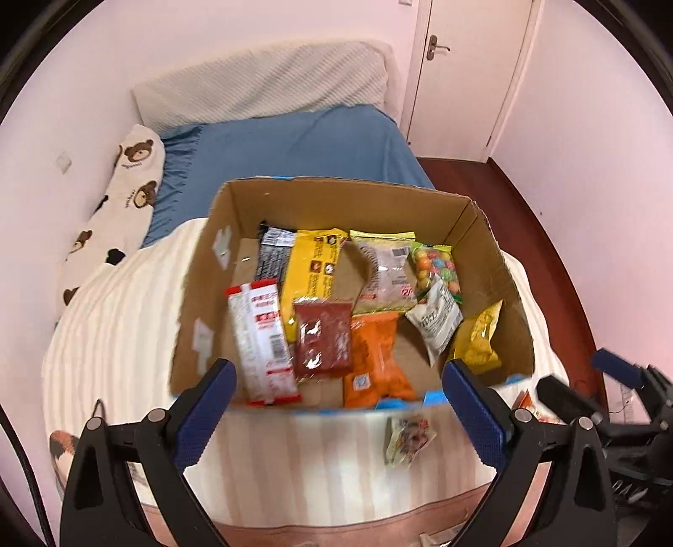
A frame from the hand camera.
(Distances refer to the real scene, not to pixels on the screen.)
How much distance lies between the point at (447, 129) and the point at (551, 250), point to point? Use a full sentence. As the crow flies, the point at (447, 129) to the point at (551, 250) is 120.5 centimetres.
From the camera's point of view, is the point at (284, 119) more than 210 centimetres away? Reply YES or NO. NO
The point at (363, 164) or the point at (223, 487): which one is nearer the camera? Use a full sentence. Depth-wise, of the point at (363, 164) and the point at (223, 487), the nearer is the point at (223, 487).
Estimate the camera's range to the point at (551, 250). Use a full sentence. As far as I can tell, the point at (551, 250) is 141.5 centimetres from the camera.
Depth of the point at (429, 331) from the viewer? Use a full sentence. The camera is separated from the point at (429, 331) by 27.9 centimetres.
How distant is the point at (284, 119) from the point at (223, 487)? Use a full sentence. Between the point at (223, 487) and the point at (284, 119), the distance is 150.6 centimetres.
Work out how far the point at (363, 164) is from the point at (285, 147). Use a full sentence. Going straight from the point at (363, 164) to the point at (285, 147) covers 37.8 centimetres.
